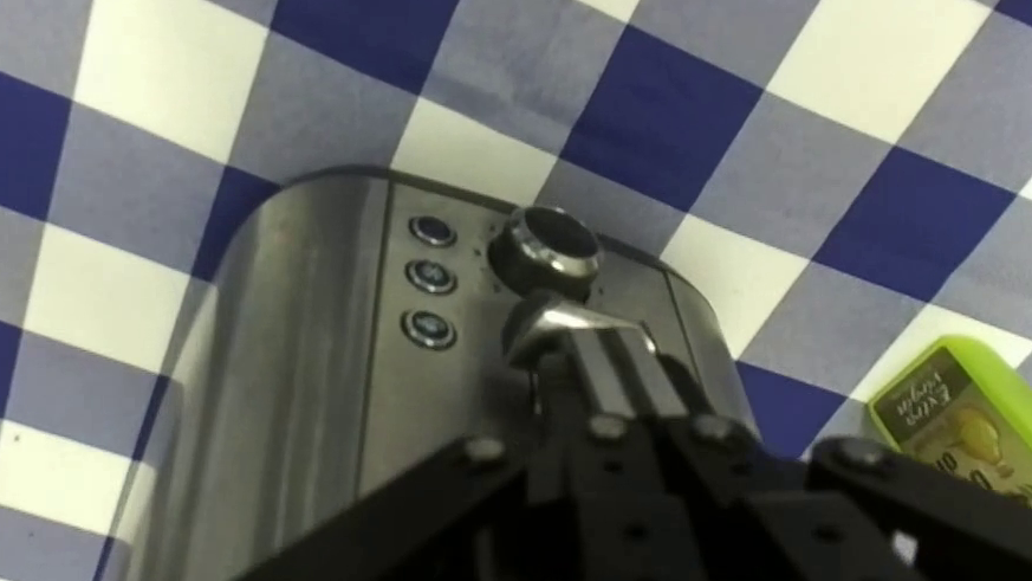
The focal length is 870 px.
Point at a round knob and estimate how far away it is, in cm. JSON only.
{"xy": [556, 251], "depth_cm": 20.6}
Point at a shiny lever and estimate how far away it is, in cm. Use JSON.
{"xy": [549, 320], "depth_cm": 17.8}
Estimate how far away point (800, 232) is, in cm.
26.4
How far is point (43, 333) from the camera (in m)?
0.282
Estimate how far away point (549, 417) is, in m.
0.154
